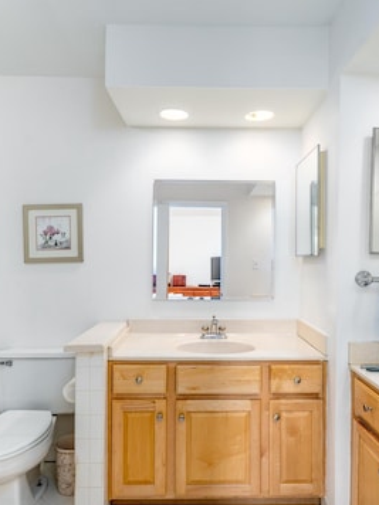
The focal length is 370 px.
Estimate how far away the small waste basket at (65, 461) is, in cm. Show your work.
Endpoints: (65, 435), (65, 496)
True size: about 35.0 cm
Size in the image = 496 - 435 = 61 px
Depth = focal length * true size / size in the image = 370 * 35.0 / 61 = 212.3 cm
